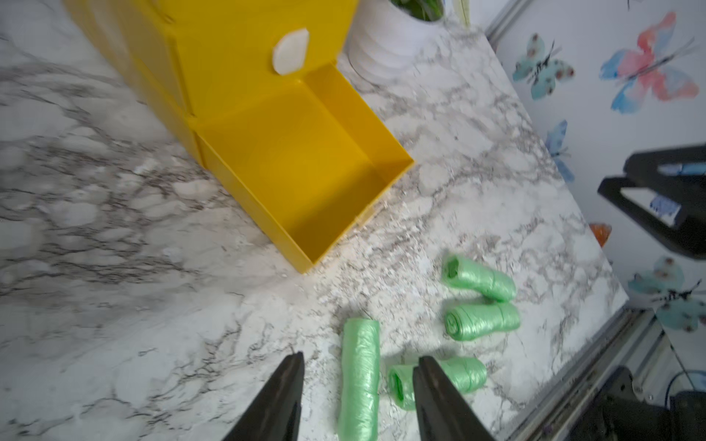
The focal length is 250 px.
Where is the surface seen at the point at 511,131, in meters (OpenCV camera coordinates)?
(0.344, -0.194, 0.548)

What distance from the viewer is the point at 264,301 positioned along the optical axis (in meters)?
0.254

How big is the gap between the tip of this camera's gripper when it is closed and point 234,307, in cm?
19.2

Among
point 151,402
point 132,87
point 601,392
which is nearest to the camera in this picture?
point 151,402

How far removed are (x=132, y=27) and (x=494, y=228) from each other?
0.485 m

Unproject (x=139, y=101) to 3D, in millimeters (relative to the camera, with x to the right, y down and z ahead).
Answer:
(-239, -127, 272)

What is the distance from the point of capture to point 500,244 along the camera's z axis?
415mm

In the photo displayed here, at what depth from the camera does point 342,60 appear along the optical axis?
0.411 metres

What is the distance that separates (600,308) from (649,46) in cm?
47.0

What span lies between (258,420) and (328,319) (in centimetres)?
21.8

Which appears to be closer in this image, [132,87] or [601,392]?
[132,87]

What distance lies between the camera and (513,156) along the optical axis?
51.6 centimetres

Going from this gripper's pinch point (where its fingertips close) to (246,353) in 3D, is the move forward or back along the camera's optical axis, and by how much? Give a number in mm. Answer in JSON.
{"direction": "forward", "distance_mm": 139}

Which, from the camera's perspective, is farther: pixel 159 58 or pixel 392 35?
pixel 392 35

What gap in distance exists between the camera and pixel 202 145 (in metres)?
0.229

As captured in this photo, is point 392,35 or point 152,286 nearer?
point 152,286

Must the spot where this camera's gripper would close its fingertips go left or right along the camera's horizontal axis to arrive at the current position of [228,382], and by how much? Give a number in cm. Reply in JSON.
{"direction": "left", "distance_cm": 11.5}

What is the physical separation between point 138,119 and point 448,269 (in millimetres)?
409

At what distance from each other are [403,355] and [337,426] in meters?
0.098

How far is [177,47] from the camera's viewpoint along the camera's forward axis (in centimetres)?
15.1

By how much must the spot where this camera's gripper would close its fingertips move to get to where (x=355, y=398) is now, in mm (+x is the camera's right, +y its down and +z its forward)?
(-1, 100, 134)

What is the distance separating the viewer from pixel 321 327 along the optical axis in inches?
10.52

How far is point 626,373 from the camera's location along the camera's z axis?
425mm

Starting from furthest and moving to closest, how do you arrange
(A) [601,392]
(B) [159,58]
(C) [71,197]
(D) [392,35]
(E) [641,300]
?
(E) [641,300] → (A) [601,392] → (D) [392,35] → (C) [71,197] → (B) [159,58]

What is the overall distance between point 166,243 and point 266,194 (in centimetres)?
10.5

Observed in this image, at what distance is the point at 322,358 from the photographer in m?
0.257

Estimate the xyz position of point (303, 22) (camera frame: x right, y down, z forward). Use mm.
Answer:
(-45, -161, 210)
